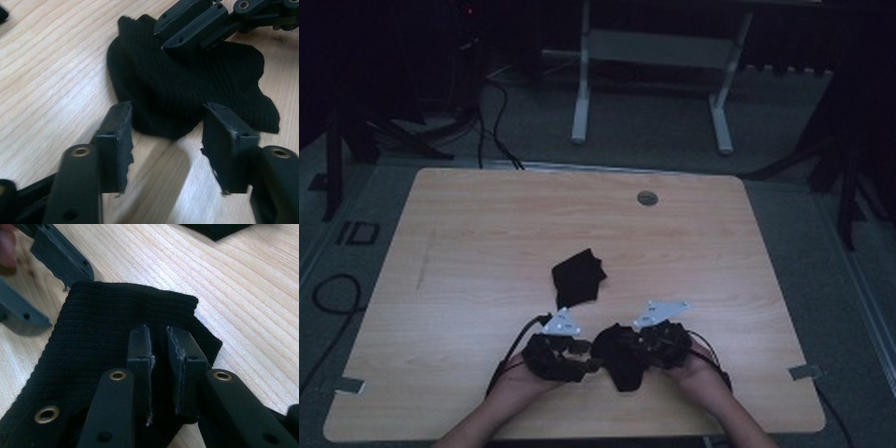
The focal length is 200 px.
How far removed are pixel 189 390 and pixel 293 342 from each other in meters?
0.085

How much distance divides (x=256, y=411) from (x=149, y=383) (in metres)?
0.035

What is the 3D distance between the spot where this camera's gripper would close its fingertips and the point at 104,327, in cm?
3.1

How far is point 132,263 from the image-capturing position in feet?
0.481

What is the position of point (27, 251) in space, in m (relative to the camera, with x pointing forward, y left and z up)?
(0.152, 0.095, 0.066)

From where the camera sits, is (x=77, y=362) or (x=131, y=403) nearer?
(x=131, y=403)

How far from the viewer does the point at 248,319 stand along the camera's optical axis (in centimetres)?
12.8

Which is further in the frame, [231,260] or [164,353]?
[231,260]

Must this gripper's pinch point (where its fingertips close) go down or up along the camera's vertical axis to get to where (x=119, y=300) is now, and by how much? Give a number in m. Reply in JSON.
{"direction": "up", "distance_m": 0.024}

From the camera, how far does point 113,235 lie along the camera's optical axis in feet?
0.521

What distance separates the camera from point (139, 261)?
0.484ft

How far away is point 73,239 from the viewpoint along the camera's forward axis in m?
0.157

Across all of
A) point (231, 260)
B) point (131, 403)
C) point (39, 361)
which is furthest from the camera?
point (231, 260)

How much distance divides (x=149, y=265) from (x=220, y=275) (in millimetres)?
49

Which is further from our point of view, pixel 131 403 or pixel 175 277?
pixel 175 277

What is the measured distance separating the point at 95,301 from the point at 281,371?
106mm

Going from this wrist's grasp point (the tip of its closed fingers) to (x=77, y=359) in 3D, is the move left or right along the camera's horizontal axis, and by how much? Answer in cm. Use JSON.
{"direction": "left", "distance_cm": 3.4}

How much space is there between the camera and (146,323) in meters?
0.099

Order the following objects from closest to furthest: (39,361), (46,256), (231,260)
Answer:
(39,361), (46,256), (231,260)

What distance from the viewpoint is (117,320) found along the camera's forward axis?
0.319 ft

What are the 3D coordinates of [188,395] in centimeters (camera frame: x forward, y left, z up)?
(7.7, -1.4, -2.3)

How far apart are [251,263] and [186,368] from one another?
0.113m

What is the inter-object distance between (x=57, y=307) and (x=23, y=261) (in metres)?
0.054

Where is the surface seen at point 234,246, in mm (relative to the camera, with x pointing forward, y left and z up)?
(154, -63, 67)

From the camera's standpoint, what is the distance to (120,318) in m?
0.098

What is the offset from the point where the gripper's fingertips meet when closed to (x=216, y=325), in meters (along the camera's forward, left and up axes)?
(0.014, -0.038, 0.013)

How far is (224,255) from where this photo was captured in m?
0.150
